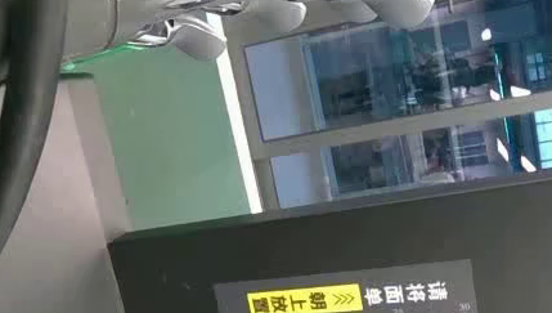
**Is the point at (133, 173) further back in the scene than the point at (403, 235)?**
Yes.

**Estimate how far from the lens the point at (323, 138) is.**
2.70 m.

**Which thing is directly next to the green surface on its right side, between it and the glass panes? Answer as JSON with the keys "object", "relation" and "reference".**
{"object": "bright white strip", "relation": "next to", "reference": "green surface"}

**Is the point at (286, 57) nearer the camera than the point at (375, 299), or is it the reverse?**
The point at (375, 299).

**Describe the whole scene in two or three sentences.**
A dark surface with a printed sign, part of it yellow, runs along the bottom of the view, and the sign's Chinese text appears upside down. Beyond it are a green surface with a bright white strip along its edge and framed glass panes showing a room with lights. Grey metallic gripper parts poke in at the top, and a thick black curved cable or tube runs down the left side.

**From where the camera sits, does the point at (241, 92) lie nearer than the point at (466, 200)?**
No.

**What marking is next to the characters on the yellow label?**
Black chevron arrows

